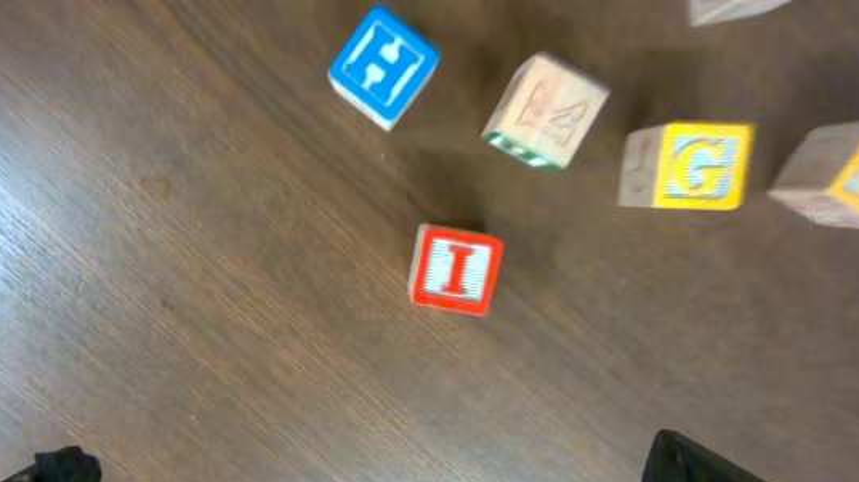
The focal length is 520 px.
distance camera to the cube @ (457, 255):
19.8 cm
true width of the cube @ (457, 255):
3.3 cm
